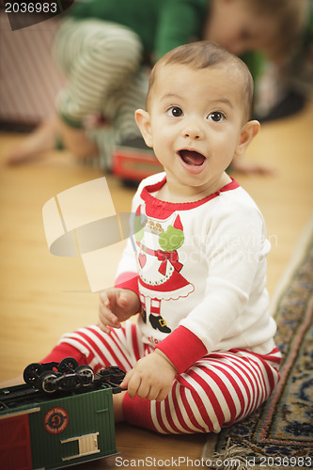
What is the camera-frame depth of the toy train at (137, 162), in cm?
206.2
